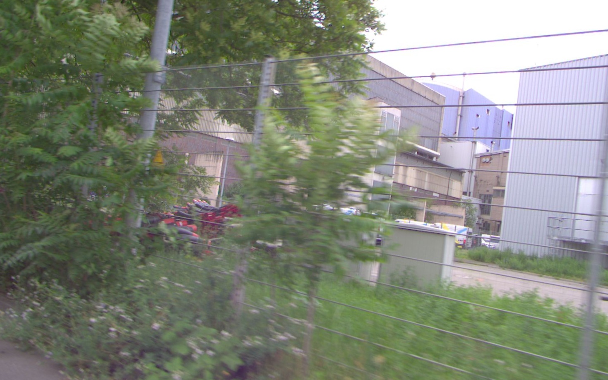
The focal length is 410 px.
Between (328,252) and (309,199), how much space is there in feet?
1.18

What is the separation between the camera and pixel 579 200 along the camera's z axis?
22995 millimetres

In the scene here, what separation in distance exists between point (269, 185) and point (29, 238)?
8.76ft

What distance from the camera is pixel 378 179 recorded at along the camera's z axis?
286cm

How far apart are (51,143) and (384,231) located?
3495 mm

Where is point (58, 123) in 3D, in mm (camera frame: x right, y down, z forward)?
(-2343, -604, 4067)

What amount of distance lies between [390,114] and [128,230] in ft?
9.26

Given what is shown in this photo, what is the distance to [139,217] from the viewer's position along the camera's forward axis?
14.2 ft

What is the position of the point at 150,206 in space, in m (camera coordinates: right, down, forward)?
(-1.53, 0.17, 4.18)

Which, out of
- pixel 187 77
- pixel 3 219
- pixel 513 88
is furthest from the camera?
pixel 187 77

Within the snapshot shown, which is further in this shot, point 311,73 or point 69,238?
point 69,238

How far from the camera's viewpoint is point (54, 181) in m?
3.89

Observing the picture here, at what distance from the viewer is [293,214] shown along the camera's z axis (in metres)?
2.94

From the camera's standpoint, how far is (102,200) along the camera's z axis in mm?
4019

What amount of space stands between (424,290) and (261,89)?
452cm

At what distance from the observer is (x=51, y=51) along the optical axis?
4582 millimetres

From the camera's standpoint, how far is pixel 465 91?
8.66ft

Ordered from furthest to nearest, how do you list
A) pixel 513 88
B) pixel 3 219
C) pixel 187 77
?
pixel 187 77 → pixel 3 219 → pixel 513 88

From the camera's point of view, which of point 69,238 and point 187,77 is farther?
point 187,77

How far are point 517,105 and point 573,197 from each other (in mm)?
25298

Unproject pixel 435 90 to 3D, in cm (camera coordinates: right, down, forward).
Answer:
(90, -65, 277)

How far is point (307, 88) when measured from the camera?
8.62 ft

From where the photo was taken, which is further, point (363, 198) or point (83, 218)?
point (83, 218)
